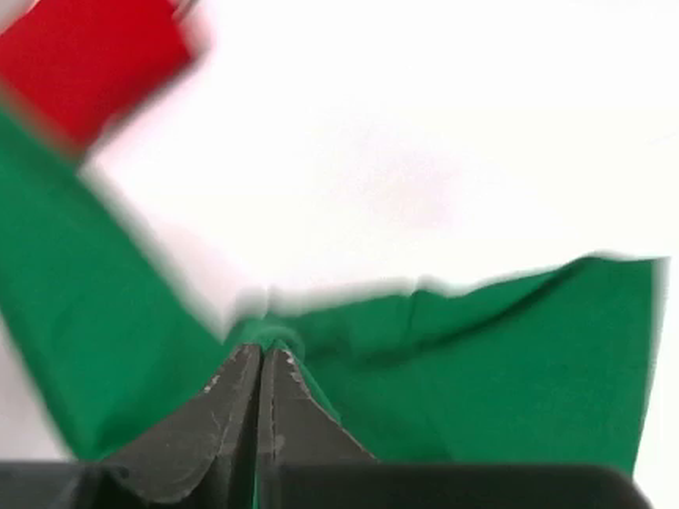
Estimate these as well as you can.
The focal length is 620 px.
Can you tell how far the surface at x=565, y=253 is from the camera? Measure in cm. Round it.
The estimated depth of the surface at x=565, y=253 from the camera is 46 cm.
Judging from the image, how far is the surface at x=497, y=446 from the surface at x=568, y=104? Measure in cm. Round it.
A straight line from the surface at x=497, y=446 to the surface at x=568, y=104 would be 28 cm long.
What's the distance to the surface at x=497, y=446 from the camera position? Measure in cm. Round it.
The distance from the camera to the surface at x=497, y=446 is 41 cm.
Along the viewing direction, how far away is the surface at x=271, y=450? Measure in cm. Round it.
The depth of the surface at x=271, y=450 is 8 cm.
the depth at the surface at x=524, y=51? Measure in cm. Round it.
The estimated depth of the surface at x=524, y=51 from the camera is 55 cm.
